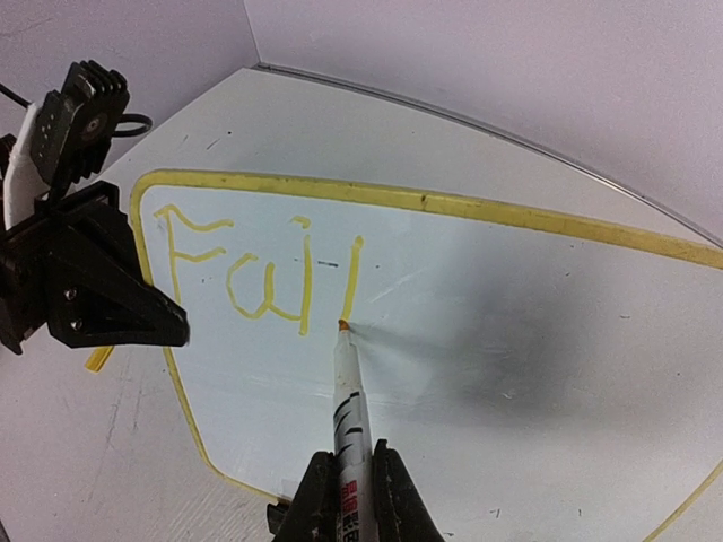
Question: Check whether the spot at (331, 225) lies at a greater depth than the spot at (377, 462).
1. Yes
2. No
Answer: 1

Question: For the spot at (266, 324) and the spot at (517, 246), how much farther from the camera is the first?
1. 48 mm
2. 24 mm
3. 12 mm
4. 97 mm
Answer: 1

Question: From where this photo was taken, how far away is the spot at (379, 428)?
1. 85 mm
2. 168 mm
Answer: 2

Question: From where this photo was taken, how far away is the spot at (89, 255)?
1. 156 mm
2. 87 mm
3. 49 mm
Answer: 1

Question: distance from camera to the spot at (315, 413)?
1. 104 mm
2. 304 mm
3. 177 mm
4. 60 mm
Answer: 3

